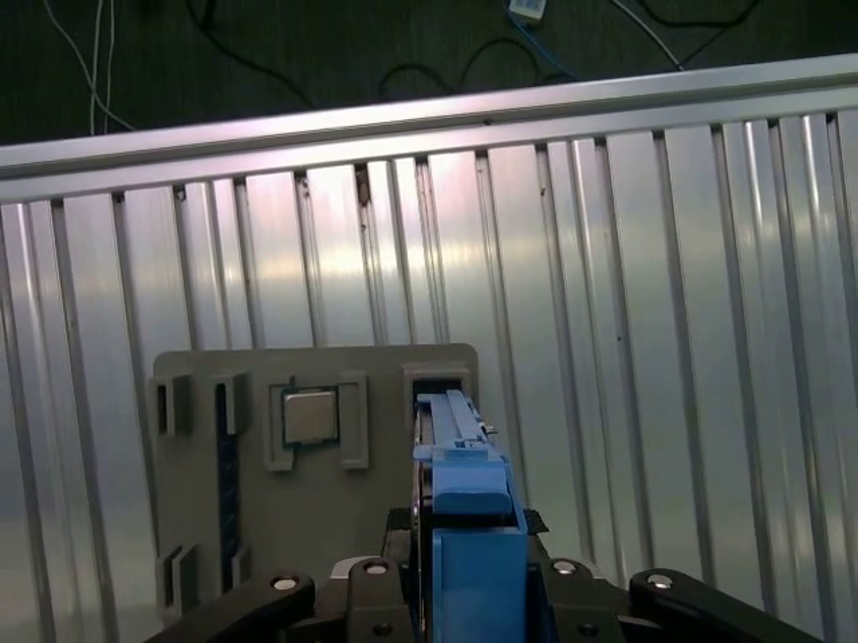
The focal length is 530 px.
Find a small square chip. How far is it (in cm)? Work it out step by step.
Location: (309, 417)
Edge pixels: (309, 390), (312, 444)
Span in pixels = √((312 - 309)² + (444 - 390)²) = 54 px
Real span ≈ 3.3 cm
Distance = focal length · real span / span in pixels = 530 · 3.3 / 54 = 32.4 cm
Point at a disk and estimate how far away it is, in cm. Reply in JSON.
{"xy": [464, 516], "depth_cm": 12.2}
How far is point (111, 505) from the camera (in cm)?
34.6
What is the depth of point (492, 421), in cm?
35.0
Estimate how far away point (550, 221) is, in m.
0.36
